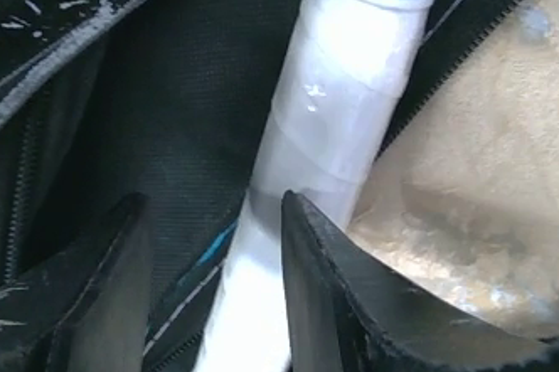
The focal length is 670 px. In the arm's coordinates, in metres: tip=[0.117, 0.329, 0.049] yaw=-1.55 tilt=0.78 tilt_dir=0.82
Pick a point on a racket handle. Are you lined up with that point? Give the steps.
Racket handle: pixel (342, 85)
Spot straight below the gripper: (248, 185)
Offset right in the image ≈ 0.023 m
Offset up in the image ≈ 0.031 m
Image right, in the arm's axes = (cos(yaw), sin(yaw)) = (cos(-1.55), sin(-1.55)) = (0.021, -1.000)
Image up, in the arm's axes = (-sin(yaw), cos(yaw)) = (1.000, 0.021)
Move = offset right × image right + offset up × image up = 0.023 × (0.021, -1.000) + 0.031 × (1.000, 0.021) = (0.031, -0.022) m
Target = tip + move = (0.117, 0.329) + (0.031, -0.022) = (0.148, 0.307) m
Distance to move = √(0.031² + (-0.022)²) = 0.038 m
Lined up (within 0.02 m)? 0.038 ≥ 0.02, so no
